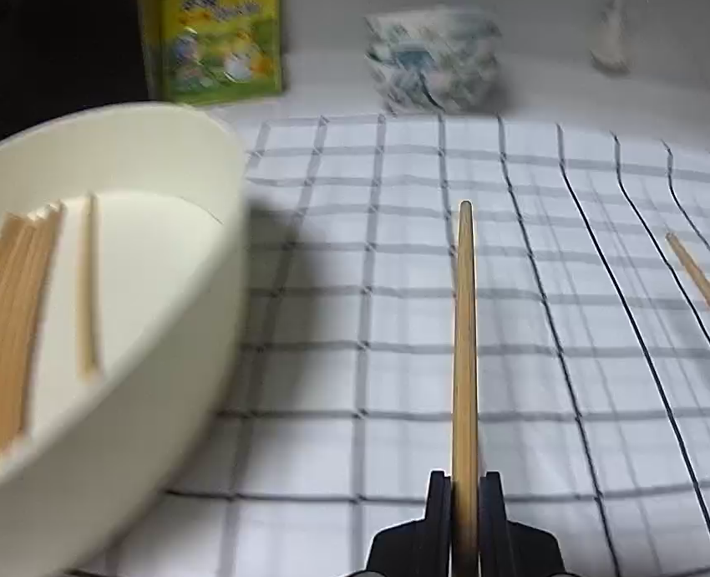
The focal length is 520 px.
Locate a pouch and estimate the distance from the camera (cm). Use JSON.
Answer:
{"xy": [223, 24], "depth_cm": 48.0}

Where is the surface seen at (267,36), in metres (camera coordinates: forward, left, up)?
(0.489, 0.102, 0.264)

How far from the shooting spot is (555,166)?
370 mm

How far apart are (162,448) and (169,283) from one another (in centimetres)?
10.2

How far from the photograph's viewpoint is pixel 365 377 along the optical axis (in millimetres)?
223

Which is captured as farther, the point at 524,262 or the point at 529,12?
the point at 529,12

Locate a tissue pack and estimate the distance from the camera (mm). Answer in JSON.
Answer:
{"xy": [436, 58], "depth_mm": 385}

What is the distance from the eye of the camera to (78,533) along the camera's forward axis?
0.136 metres

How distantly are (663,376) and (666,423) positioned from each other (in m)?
0.030

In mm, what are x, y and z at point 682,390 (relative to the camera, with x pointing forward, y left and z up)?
(206, -157, -46)

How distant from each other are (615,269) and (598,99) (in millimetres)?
330

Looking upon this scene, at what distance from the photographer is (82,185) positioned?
12.49 inches

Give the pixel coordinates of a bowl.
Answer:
(198, 267)

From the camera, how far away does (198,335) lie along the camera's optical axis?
16.5cm

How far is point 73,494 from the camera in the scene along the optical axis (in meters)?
0.126

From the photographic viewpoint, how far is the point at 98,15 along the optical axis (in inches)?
16.43

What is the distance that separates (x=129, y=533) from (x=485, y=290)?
8.17 inches

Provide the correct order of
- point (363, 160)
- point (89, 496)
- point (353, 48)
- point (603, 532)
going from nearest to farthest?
point (89, 496) → point (603, 532) → point (363, 160) → point (353, 48)

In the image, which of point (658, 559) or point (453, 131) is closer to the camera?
point (658, 559)

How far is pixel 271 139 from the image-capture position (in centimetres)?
39.7
